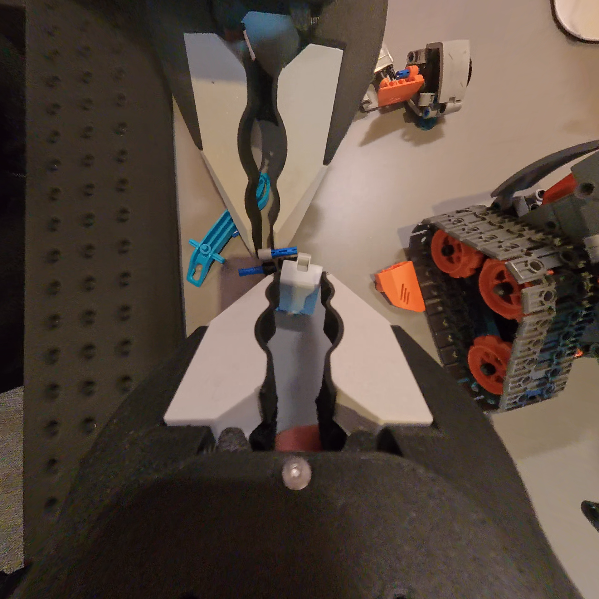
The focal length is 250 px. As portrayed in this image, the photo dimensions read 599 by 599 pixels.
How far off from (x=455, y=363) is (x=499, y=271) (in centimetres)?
7.4

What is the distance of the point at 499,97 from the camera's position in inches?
8.33

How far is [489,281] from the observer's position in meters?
0.144

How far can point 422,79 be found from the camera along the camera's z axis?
17.9 centimetres

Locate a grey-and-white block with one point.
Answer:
(299, 285)

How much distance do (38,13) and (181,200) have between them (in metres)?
0.168

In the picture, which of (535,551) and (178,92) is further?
(178,92)

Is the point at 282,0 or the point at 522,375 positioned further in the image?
the point at 522,375

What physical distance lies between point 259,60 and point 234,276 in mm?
122

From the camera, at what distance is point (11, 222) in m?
0.181

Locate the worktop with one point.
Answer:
(356, 194)

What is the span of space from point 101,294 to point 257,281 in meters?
0.100

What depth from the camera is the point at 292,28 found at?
0.360 feet

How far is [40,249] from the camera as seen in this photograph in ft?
0.541

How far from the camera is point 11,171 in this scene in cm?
18.5

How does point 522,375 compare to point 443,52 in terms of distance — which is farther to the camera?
point 443,52

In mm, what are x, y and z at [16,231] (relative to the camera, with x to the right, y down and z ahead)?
(-205, -49, 182)

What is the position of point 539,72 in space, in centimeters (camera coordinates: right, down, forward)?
(20.6, -19.5, 21.5)

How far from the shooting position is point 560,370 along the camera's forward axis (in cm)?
13.2
